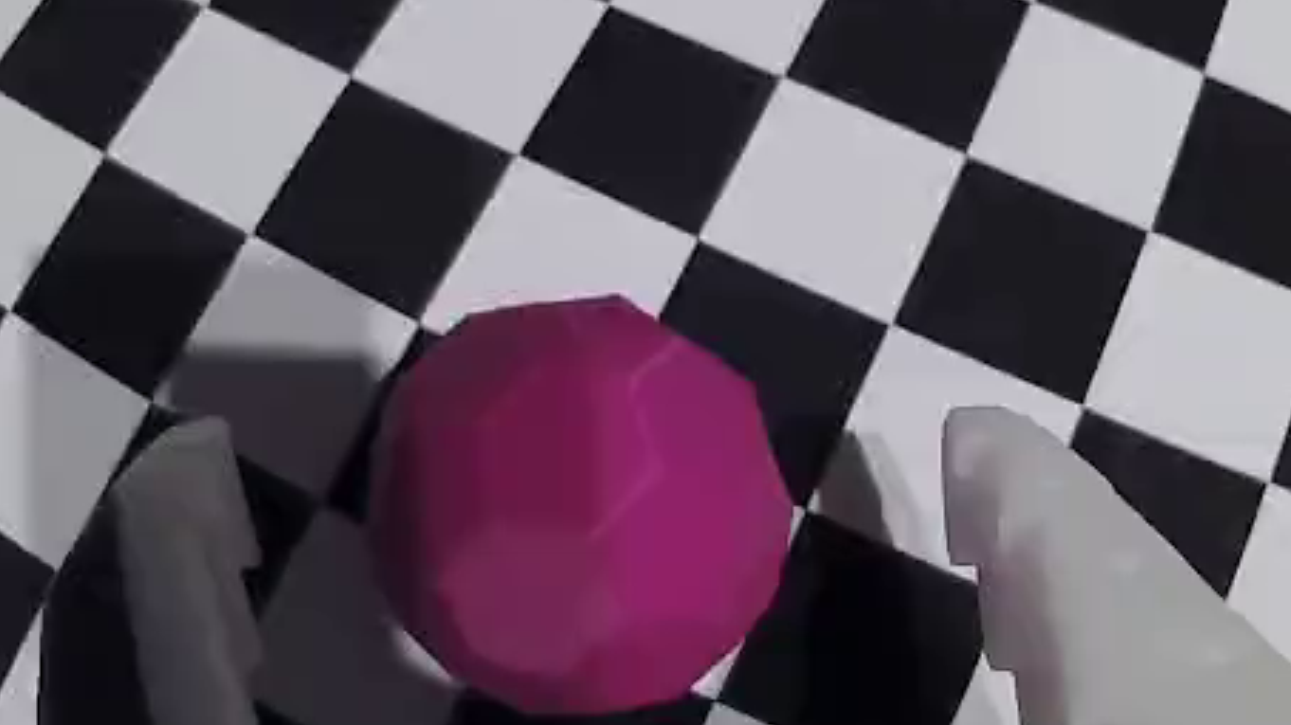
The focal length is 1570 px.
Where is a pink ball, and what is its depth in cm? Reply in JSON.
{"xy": [575, 496], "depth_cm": 10.7}
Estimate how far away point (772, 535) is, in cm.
11.7
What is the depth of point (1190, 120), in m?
0.16
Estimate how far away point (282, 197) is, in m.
0.15
